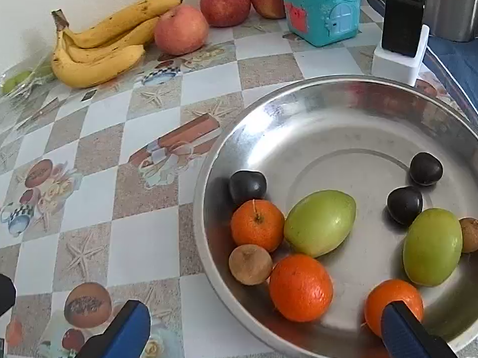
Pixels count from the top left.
**Before I do anything, I need to know how wide the larger orange seen at (x=302, y=290) is. Measure in centimetres. Digits only.**
3.6

**Which is closer to where the photo was taken from, the larger orange seen at (x=302, y=290) or the steel bowl?**
larger orange

**Length of the straight line joining the larger orange seen at (x=302, y=290) and the steel bowl seen at (x=352, y=134)? Measure in centimetres. Digits only.**
15.3

